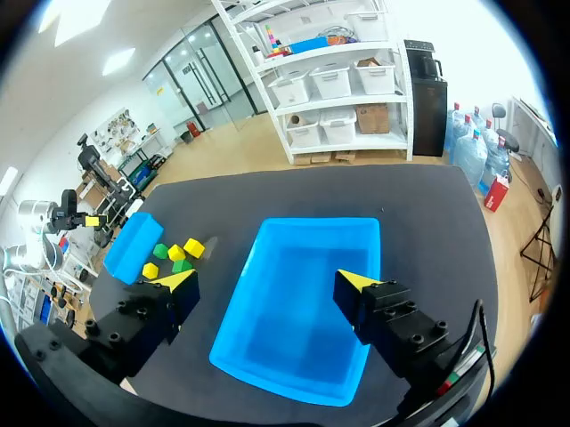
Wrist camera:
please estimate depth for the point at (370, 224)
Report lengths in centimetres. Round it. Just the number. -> 22
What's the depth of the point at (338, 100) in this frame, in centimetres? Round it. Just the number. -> 113
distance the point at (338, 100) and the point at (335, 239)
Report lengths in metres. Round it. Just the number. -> 1.25
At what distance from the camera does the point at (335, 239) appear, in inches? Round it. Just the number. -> 10
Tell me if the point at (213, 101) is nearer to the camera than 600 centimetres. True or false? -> true
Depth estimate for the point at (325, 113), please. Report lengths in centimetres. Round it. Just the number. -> 141
